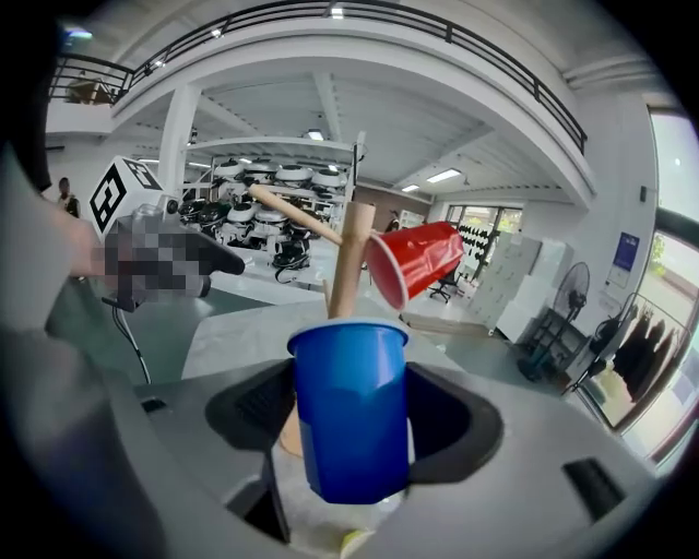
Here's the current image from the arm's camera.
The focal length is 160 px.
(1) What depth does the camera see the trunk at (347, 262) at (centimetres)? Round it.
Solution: 12 centimetres
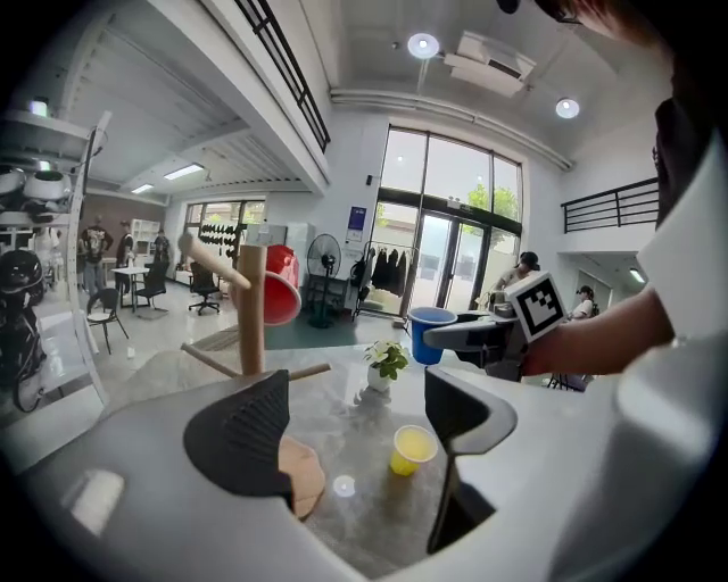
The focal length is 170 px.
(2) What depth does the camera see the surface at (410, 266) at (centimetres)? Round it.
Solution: 353 centimetres
